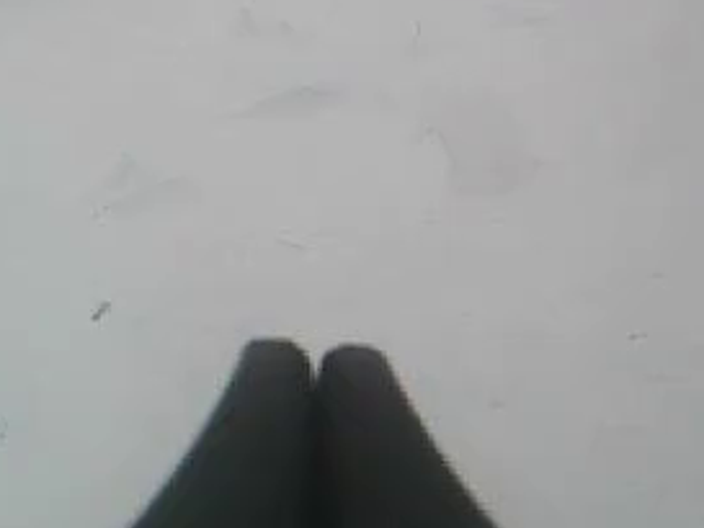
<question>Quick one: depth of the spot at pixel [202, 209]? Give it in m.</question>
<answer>Around 0.370 m.</answer>
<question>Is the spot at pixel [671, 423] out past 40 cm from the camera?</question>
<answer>No.</answer>
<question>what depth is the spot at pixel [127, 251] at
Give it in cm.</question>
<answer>Around 35.9 cm.</answer>
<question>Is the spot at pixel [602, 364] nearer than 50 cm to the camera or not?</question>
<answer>Yes.</answer>
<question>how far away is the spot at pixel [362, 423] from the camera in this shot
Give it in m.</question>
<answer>Around 0.100 m.</answer>
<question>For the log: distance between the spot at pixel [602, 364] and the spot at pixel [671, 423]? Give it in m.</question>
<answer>Around 0.022 m.</answer>
